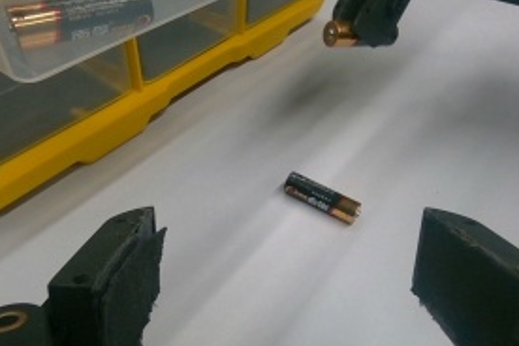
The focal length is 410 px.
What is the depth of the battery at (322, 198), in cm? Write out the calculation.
Physical span ≈ 5.1 cm
Opposite edges: (285, 181), (359, 215)
Span in pixels = sqrt((359 - 285)^2 + (215 - 181)^2) = 81 px
Depth = focal length * physical span / span in pixels = 410 * 5.1 / 81 = 25.8 cm
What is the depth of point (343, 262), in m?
0.24
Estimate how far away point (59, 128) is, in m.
0.26
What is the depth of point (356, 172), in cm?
29.1
